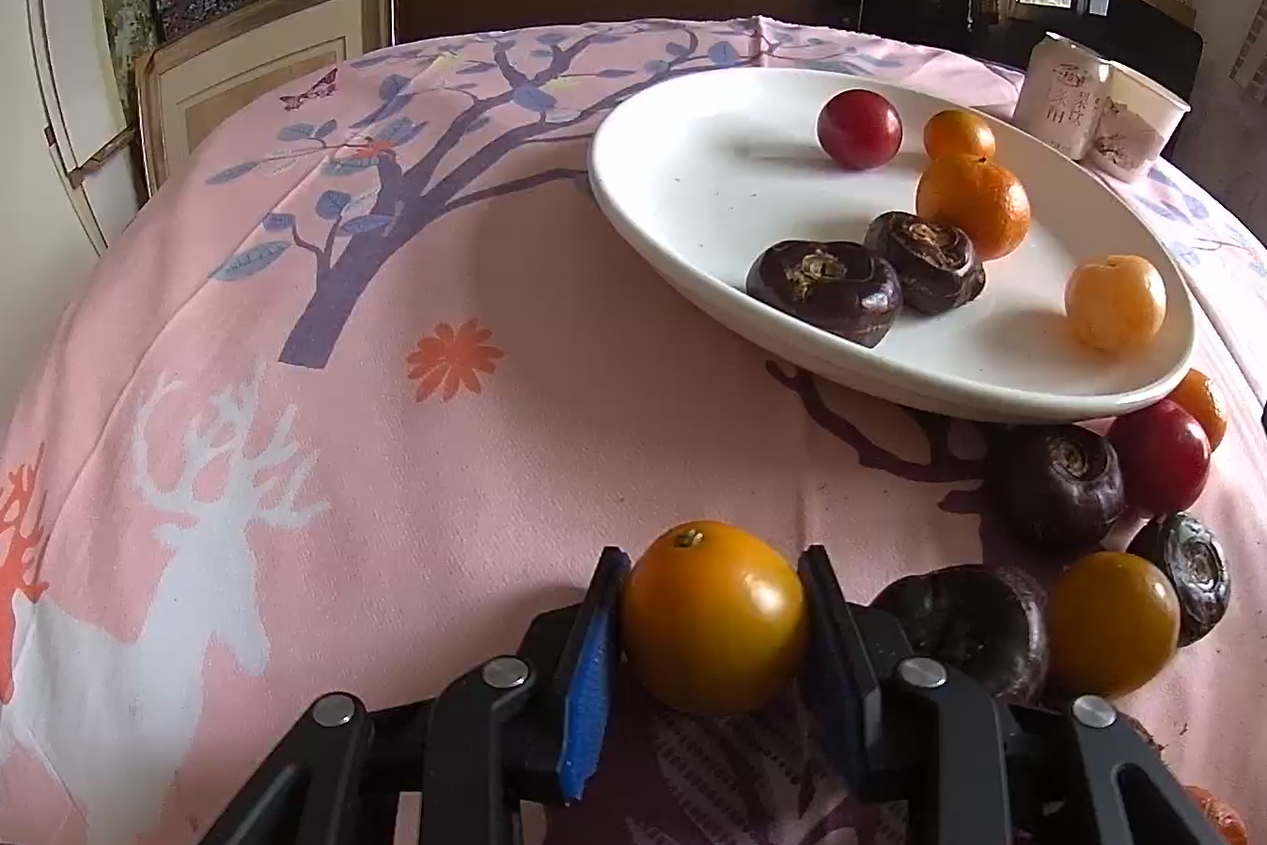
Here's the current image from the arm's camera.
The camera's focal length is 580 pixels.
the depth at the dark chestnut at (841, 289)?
0.154 m

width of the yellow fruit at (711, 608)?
0.032 m

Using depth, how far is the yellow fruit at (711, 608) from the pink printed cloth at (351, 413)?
0.129 m

